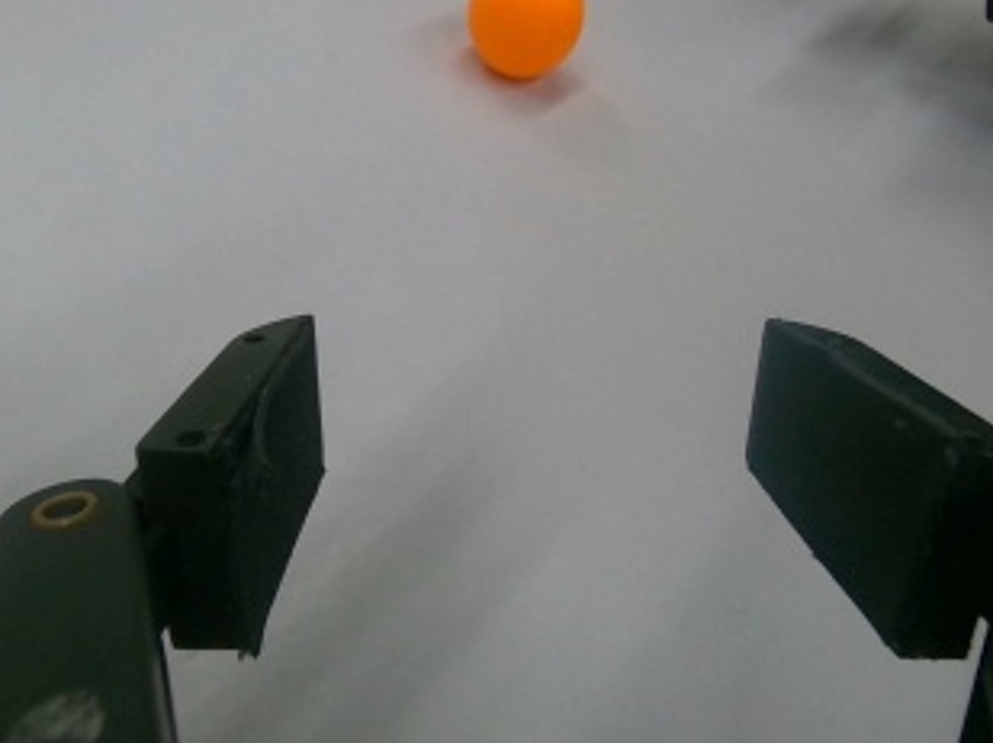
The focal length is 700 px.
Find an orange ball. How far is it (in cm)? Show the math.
Location: (525, 14)
Edge pixels: (470, 25), (580, 25)
Span in pixels = 580 - 470 = 110 px
Real span ≈ 3.7 cm
Distance = focal length * real span / span in pixels = 700 * 3.7 / 110 = 23.5 cm
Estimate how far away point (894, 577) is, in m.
0.075
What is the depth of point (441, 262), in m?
0.197
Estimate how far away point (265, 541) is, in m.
0.080
